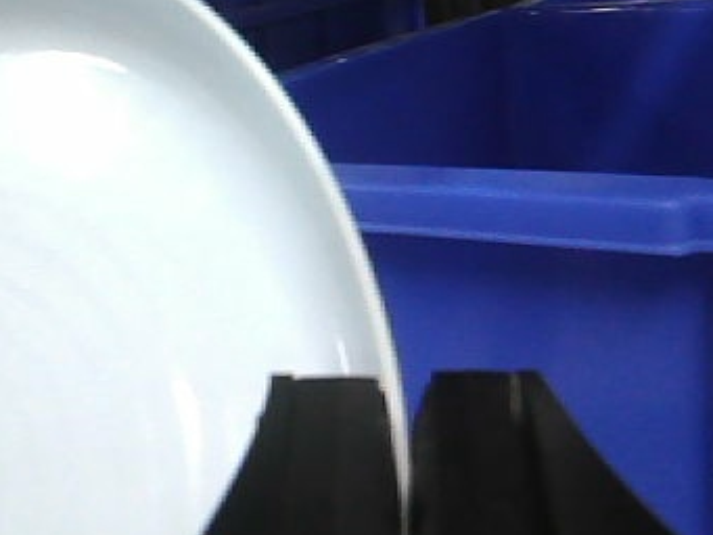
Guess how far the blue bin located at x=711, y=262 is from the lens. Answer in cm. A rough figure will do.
Estimated at 27 centimetres.
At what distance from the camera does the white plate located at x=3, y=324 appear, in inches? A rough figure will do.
The depth is 7 inches.
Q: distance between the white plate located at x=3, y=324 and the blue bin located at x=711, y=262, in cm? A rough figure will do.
roughly 18 centimetres
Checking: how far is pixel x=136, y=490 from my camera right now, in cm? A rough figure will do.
Depth: 17 centimetres.
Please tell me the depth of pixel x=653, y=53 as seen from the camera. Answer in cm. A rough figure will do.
It's 70 centimetres away.
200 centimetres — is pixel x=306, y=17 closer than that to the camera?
Yes.
